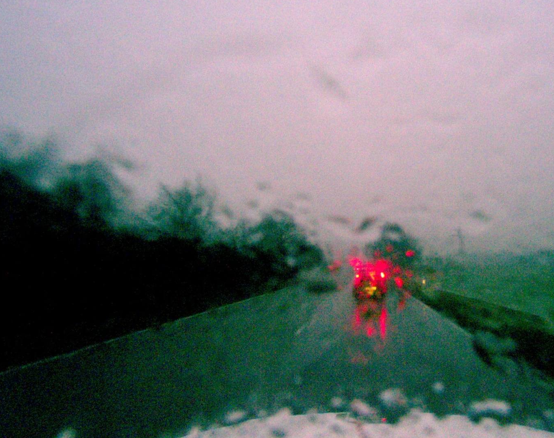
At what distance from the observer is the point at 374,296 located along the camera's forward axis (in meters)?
16.8

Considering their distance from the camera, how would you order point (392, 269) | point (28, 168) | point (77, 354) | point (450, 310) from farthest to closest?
point (28, 168) → point (392, 269) → point (450, 310) → point (77, 354)

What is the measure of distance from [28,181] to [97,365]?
33.8 ft

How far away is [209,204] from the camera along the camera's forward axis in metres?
32.6

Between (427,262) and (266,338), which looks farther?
(427,262)

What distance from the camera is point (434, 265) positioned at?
19.3 metres

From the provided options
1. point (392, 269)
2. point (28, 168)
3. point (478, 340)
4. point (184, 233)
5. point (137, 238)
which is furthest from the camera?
point (184, 233)

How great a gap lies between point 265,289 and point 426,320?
987 cm

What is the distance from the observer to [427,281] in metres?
19.4

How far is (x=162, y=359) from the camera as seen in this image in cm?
691

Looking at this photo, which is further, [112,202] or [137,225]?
[137,225]

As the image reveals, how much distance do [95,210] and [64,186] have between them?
1343mm

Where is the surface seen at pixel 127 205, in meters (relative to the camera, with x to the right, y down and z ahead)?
(-6.57, -0.49, 20.40)

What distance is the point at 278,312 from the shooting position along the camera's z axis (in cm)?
1311

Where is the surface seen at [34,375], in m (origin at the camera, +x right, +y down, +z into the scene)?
(-3.51, 2.36, 6.65)

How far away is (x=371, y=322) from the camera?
16562mm

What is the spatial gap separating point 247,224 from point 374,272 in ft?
103

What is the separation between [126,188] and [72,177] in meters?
2.26

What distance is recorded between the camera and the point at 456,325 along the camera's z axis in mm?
9109

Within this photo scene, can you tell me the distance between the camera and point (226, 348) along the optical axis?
7.72 m

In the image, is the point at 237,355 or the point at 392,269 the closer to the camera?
the point at 237,355

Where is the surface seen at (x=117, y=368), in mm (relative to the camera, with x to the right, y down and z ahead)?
(-2364, 2304, 6557)

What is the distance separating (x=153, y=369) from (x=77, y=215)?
13.6 metres
